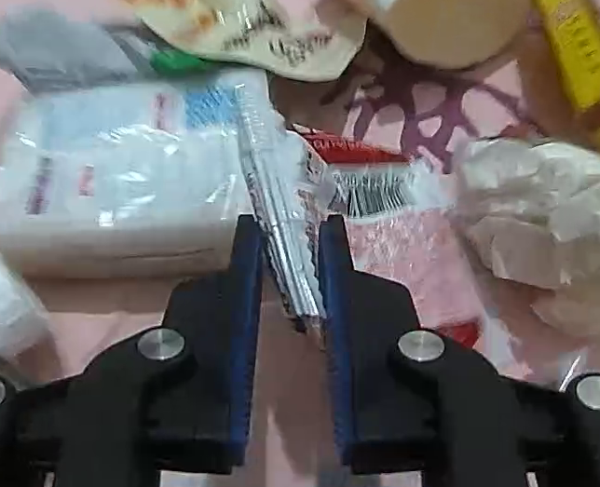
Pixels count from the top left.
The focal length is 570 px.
The camera depth at the point at 260,459 is 6 inches.
From where the picture was taken, the foil wrapper at 279,183 is about 6 inches away.
The range offset of the point at 386,88 beyond the point at 302,304 is 4 inches.
